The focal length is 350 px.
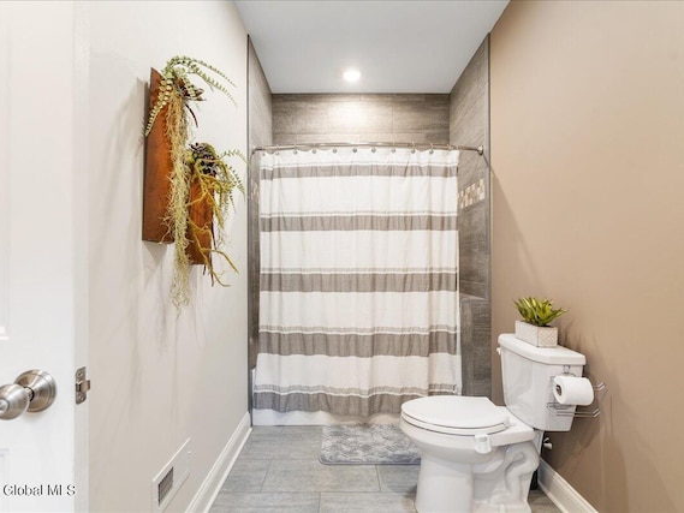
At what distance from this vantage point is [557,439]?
165 cm

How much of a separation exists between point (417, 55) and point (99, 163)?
2335 millimetres

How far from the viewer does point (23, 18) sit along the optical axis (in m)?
0.62

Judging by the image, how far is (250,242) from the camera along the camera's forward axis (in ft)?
7.54

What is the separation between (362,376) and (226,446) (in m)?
0.90

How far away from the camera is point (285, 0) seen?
6.51 feet

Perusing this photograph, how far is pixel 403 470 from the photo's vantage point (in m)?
1.88

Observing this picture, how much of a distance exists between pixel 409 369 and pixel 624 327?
130 cm

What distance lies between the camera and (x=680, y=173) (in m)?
1.05

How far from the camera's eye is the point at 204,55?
1.56 m

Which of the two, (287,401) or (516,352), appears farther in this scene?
(287,401)

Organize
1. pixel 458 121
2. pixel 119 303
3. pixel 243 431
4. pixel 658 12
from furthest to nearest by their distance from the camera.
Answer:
pixel 458 121
pixel 243 431
pixel 658 12
pixel 119 303

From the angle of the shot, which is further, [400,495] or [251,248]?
[251,248]

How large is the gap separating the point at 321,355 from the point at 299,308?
1.12ft

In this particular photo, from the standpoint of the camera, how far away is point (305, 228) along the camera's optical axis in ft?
7.54

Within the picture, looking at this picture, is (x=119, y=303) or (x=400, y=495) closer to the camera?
(x=119, y=303)

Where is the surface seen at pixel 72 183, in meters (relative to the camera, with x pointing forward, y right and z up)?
(0.64, -0.49, 0.13)

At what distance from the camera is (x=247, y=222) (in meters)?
2.23

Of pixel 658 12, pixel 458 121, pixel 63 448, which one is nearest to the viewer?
pixel 63 448

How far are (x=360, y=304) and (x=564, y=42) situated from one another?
1.70 meters

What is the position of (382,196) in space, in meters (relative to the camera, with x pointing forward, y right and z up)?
(2.30, 0.26, 0.39)

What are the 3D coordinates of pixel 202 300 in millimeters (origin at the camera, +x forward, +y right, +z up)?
(1528, -608, -194)

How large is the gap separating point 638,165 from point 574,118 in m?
0.42
